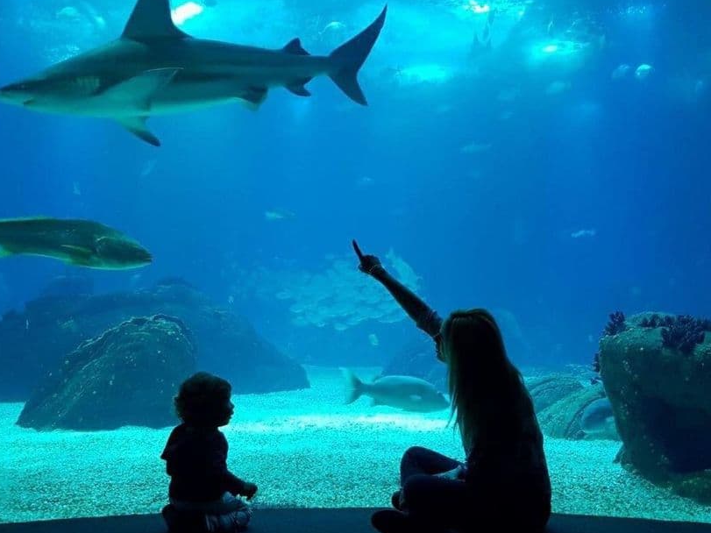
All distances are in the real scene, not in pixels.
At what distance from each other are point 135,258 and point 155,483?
2026mm

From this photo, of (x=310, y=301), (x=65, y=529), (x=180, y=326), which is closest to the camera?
(x=65, y=529)

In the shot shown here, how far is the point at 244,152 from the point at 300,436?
35710 millimetres

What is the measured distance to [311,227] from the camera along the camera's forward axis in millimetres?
46883

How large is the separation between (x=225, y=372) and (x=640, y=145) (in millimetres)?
34407

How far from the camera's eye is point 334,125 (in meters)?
41.0

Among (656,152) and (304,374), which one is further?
(656,152)

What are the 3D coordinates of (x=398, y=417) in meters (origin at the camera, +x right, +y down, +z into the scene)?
(0.79, 2.81, 11.31)

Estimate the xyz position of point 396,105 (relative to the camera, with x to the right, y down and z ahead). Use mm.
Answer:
(2608, -10271, 38059)

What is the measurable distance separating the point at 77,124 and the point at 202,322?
92.4 ft

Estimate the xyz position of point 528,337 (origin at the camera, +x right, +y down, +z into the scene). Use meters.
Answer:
(10.10, 4.16, 35.51)

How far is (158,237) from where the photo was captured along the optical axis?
43.4 meters

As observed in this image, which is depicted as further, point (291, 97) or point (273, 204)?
point (273, 204)

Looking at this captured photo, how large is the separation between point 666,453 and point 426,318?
3822 mm

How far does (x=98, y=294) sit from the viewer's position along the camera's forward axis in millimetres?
18174

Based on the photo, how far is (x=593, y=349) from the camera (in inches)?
1340

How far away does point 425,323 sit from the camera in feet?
11.3

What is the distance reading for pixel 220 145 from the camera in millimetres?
40856

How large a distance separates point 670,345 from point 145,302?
612 inches

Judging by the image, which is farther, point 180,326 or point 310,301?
point 310,301

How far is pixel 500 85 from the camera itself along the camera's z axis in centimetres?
3485

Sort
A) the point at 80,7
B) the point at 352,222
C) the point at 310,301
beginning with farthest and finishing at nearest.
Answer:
1. the point at 352,222
2. the point at 310,301
3. the point at 80,7

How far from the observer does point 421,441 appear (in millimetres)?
8190
